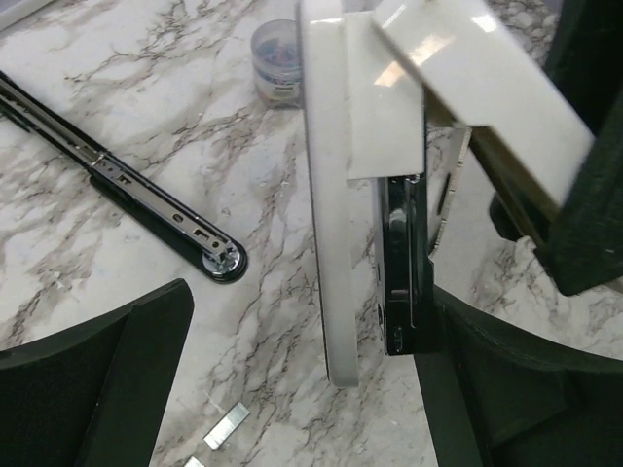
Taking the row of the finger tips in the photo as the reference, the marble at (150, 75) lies above it.
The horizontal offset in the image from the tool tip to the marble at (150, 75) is 15.1 centimetres to the left.
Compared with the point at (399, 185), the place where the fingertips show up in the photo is lower.
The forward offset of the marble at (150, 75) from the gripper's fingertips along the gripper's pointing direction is 27.8 centimetres.
